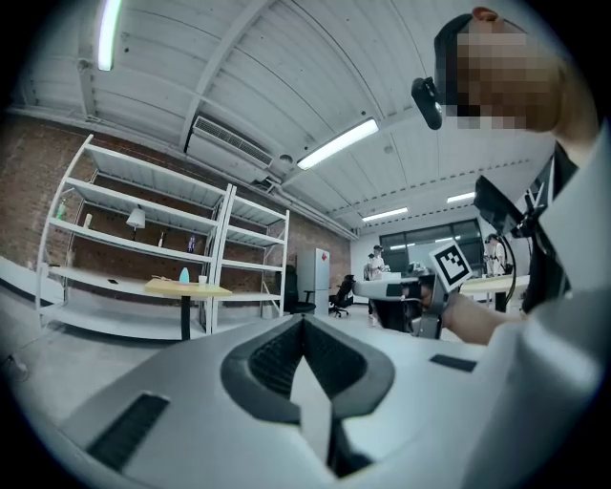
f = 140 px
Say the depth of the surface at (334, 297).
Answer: Maybe 3274 mm.
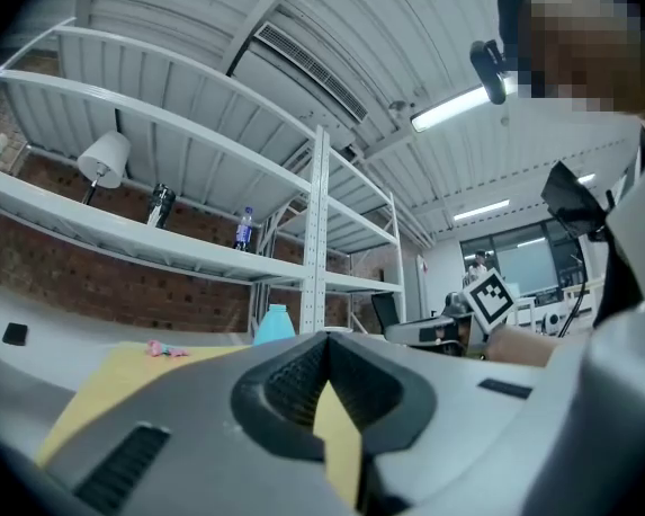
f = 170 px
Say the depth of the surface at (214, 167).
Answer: Maybe 652 mm.
